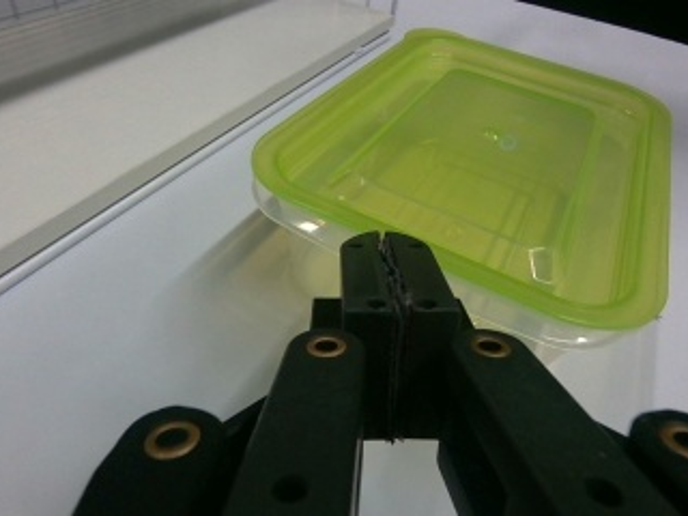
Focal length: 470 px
Measured from the camera, the spot at pixel (394, 484) is 120 mm away.
The distance of the spot at pixel (7, 284) from the spot at pixel (166, 162) is about 73 mm.
The nearer to the camera, of the spot at pixel (497, 250) and the spot at pixel (7, 284), is the spot at pixel (7, 284).
From the camera's viewpoint, the closer of the spot at pixel (145, 254) and the spot at pixel (454, 203) is the spot at pixel (145, 254).
The spot at pixel (394, 484) and the spot at pixel (454, 203) sit about 114 mm from each other.
A string stretched from the spot at pixel (145, 254) to the spot at pixel (497, 250) would measure 131 mm.
